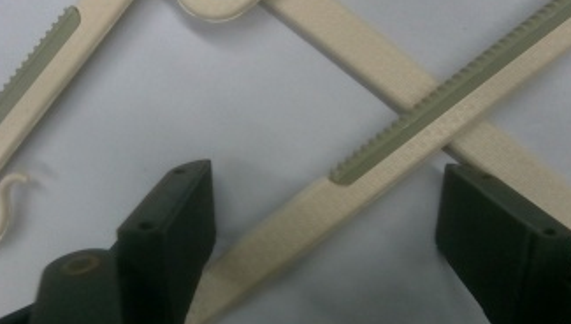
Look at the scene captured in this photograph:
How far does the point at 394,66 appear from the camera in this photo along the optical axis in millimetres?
103

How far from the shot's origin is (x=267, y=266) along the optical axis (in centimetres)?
10.4

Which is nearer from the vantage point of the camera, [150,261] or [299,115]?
[150,261]

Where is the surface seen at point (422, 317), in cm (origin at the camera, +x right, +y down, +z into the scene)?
(3.8, 4.3, 10.5)

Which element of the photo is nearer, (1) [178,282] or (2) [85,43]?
(1) [178,282]

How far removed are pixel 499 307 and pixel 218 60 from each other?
88 mm

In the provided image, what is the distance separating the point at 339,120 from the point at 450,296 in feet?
0.19

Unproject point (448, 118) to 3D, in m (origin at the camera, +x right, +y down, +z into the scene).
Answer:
(0.044, -0.012, 0.103)

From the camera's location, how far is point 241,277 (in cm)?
10.5

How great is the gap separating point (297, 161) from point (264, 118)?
0.049 ft

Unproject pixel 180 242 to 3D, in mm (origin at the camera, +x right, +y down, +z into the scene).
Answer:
(-19, 14, 69)

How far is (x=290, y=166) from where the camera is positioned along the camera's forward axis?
0.11 meters

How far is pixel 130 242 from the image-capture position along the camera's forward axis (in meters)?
0.06

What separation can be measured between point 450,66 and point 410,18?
1.7 cm

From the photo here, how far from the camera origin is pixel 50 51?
0.10 meters

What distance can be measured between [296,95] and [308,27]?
0.062 ft

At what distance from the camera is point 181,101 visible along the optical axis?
4.20 inches

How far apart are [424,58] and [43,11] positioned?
107mm

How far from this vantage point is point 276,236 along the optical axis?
0.10 m

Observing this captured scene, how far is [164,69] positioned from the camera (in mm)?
107

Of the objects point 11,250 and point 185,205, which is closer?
point 185,205
